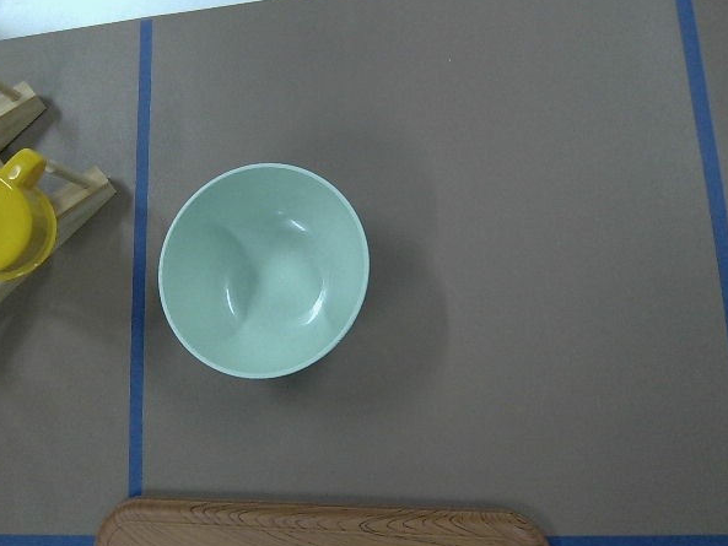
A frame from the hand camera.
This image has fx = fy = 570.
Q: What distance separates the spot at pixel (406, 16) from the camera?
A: Maybe 42.8 cm.
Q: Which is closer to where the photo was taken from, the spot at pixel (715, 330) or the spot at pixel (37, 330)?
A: The spot at pixel (715, 330) sits closer.
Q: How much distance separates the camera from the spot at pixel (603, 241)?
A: Somewhere near 37.8 cm.
